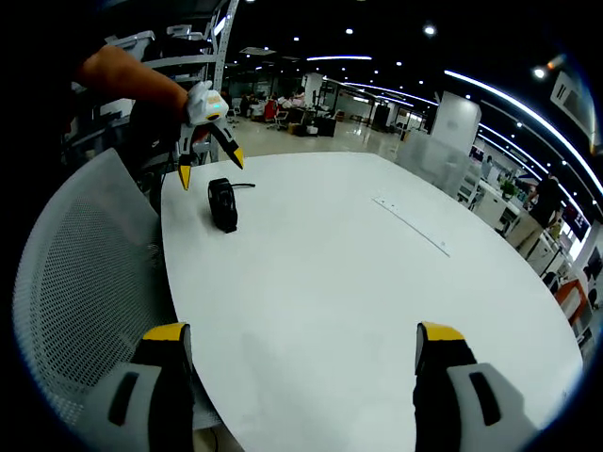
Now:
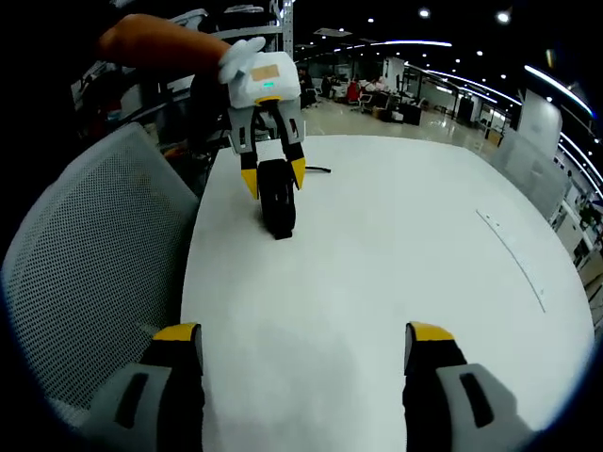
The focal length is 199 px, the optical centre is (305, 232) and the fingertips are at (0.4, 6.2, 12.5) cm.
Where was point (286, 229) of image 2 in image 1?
[233, 228]
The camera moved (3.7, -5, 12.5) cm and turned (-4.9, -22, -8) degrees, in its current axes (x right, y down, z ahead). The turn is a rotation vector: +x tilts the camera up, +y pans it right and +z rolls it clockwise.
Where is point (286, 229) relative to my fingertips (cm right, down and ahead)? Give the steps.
Match in image 1: (233, 228)
Lens distortion: too large to triangulate
Estimated depth ≈ 27.0 cm
Right of the camera = (x − centre x) × depth ÷ focal length = (286 − 305) × 27.0 ÷ 199 = -2.6 cm
Down from the camera = (y − centre y) × depth ÷ focal length = (229 − 232) × 27.0 ÷ 199 = -0.4 cm
From the fingertips = (right, down, depth) − fingertips = (-2.6, -0.4, 27.0) − (0.4, 6.2, 12.5) = (-3.0, -6.6, 14.5) cm
Between the fingers? no
